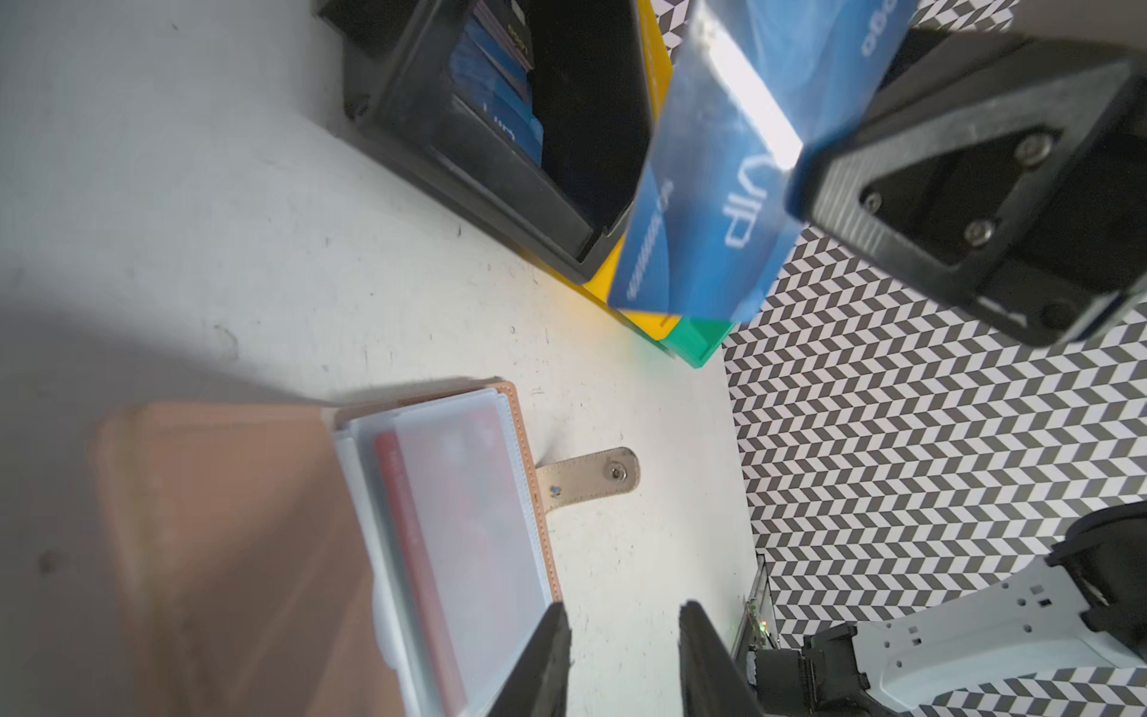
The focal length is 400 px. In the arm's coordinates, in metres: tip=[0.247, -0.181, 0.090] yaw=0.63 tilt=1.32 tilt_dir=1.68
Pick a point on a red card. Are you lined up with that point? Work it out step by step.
Red card: pixel (435, 527)
Where the gripper would land if it went straight down: (393, 613)
Offset right in the image ≈ 0.005 m
Offset up in the image ≈ 0.024 m
Image right, in the arm's axes = (cos(yaw), sin(yaw)) = (cos(0.63), sin(0.63)) = (0.808, 0.589)
Image up, in the arm's axes = (-sin(yaw), cos(yaw)) = (-0.589, 0.808)
Move = offset right · image right + offset up · image up = 0.005 · (0.808, 0.589) + 0.024 · (-0.589, 0.808) = (-0.010, 0.022) m
Target = tip + move = (0.247, -0.181) + (-0.010, 0.022) = (0.237, -0.159) m
Distance to move = √((-0.010)² + 0.022²) = 0.024 m
Lined up (within 0.02 m)? 0.024 ≥ 0.02, so no
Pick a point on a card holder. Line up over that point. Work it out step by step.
Card holder: pixel (217, 527)
Where the gripper would land if it went straight down: (393, 613)
Offset right in the image ≈ -0.052 m
Offset up in the image ≈ 0.014 m
Image right, in the arm's axes = (cos(yaw), sin(yaw)) = (cos(0.63), sin(0.63)) = (0.808, 0.589)
Image up, in the arm's axes = (-sin(yaw), cos(yaw)) = (-0.589, 0.808)
Move = offset right · image right + offset up · image up = -0.052 · (0.808, 0.589) + 0.014 · (-0.589, 0.808) = (-0.050, -0.019) m
Target = tip + move = (0.247, -0.181) + (-0.050, -0.019) = (0.197, -0.200) m
Distance to move = √((-0.050)² + (-0.019)²) = 0.053 m
Lined up already (within 0.02 m)? 0.053 ≥ 0.02, so no
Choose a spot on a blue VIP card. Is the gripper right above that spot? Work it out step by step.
Blue VIP card: pixel (701, 205)
Where the gripper would land if it went straight down: (393, 613)
Offset right in the image ≈ -0.026 m, ignoring height (the point only appears right of the landing spot because of the viewpoint)
Offset up in the image ≈ 0.082 m
Image right, in the arm's axes = (cos(yaw), sin(yaw)) = (cos(0.63), sin(0.63)) = (0.808, 0.589)
Image up, in the arm's axes = (-sin(yaw), cos(yaw)) = (-0.589, 0.808)
Move = offset right · image right + offset up · image up = -0.026 · (0.808, 0.589) + 0.082 · (-0.589, 0.808) = (-0.069, 0.051) m
Target = tip + move = (0.247, -0.181) + (-0.069, 0.051) = (0.178, -0.130) m
Distance to move = √((-0.069)² + 0.051²) = 0.086 m
Lined up (within 0.02 m)? 0.086 ≥ 0.02, so no
